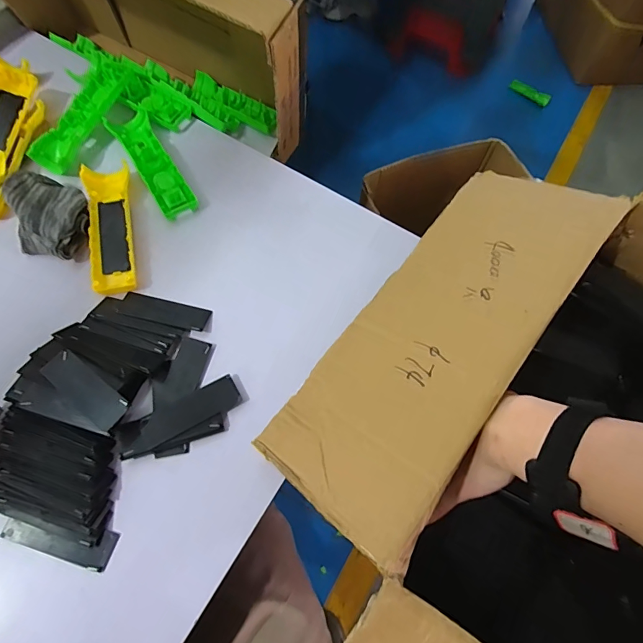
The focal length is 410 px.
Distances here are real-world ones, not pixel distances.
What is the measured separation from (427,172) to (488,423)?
0.61 m

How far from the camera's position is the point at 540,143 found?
4.850 feet

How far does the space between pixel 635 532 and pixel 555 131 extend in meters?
1.65

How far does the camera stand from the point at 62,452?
365mm

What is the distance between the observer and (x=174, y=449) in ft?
1.27

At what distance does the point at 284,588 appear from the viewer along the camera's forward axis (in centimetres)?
43.0

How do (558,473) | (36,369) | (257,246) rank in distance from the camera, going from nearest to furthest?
(558,473) < (36,369) < (257,246)

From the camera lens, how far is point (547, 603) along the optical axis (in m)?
0.33

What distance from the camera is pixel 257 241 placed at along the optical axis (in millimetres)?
484

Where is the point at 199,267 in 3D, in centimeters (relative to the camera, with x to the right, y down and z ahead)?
(-13.9, -6.2, 47.2)

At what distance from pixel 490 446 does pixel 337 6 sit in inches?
71.82

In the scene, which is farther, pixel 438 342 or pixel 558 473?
pixel 438 342

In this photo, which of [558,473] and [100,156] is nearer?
[558,473]

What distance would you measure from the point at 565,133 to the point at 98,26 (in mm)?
1506

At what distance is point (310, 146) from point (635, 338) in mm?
1258

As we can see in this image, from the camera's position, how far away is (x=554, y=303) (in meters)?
0.35

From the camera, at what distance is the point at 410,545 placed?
11.67 inches

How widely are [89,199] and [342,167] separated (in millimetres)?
1113

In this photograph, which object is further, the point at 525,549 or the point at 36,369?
the point at 36,369

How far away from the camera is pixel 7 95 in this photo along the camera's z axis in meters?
0.51

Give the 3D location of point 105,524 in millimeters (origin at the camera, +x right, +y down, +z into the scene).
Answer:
(-187, 176, 358)

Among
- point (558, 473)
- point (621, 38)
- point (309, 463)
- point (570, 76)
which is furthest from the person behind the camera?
point (570, 76)

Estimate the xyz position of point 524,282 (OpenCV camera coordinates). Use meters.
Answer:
(0.181, -0.035, 0.370)
